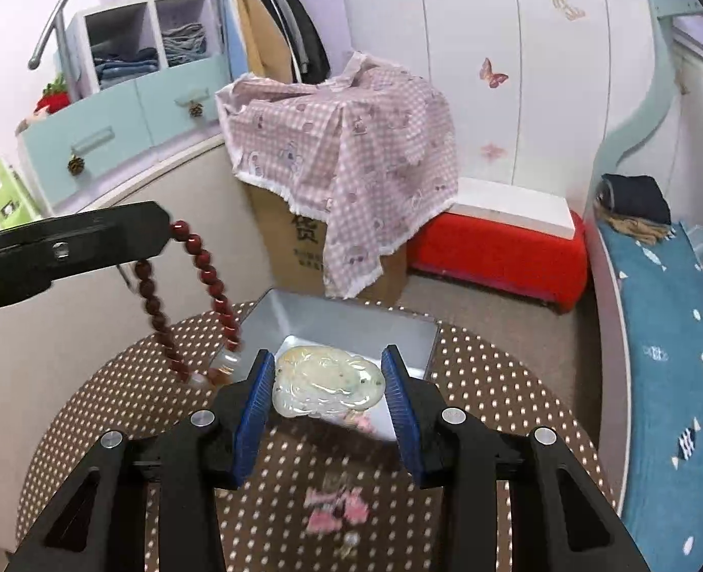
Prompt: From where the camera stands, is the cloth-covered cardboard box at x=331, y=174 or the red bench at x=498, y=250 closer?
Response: cloth-covered cardboard box

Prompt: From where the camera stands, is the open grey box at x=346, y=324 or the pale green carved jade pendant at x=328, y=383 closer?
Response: pale green carved jade pendant

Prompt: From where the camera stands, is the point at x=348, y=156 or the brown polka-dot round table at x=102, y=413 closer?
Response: brown polka-dot round table at x=102, y=413

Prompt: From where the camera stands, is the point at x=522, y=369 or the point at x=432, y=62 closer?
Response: point at x=522, y=369

